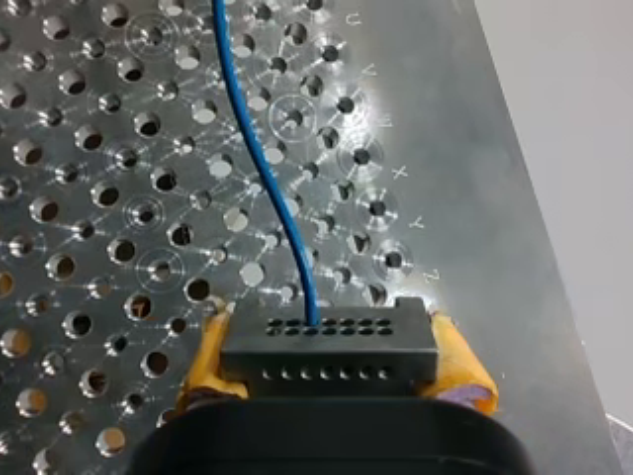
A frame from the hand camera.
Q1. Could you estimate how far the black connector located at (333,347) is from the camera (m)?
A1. Roughly 0.108 m.

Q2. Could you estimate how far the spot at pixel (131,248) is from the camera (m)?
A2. Roughly 0.204 m.

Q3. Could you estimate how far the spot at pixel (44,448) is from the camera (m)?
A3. Roughly 0.191 m.

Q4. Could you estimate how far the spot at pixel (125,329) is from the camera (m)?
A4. Roughly 0.199 m.

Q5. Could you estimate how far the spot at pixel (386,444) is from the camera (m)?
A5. Roughly 0.076 m.

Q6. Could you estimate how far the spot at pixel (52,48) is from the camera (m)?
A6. Roughly 0.207 m.

